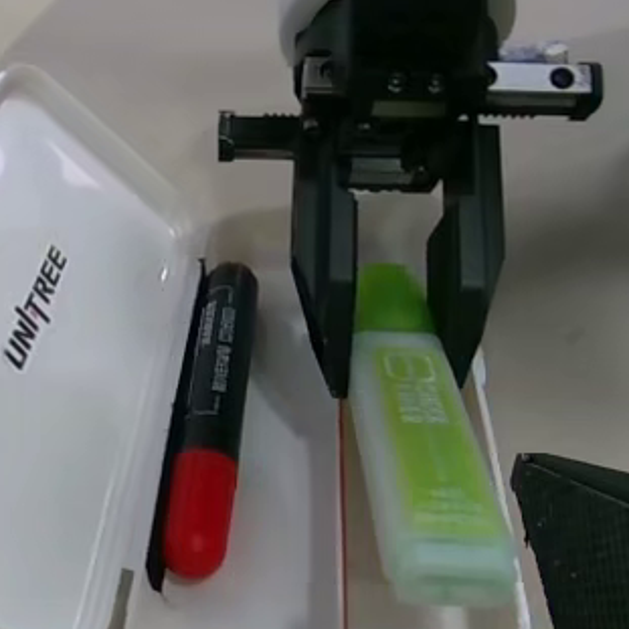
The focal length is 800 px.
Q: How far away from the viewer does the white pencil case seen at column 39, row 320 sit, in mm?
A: About 214 millimetres.
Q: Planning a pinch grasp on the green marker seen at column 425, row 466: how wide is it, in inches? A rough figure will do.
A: About 1 inch.
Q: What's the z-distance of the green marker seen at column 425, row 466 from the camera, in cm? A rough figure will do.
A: About 17 centimetres.
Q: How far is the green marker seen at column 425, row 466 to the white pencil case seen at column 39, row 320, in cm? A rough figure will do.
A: About 11 centimetres.
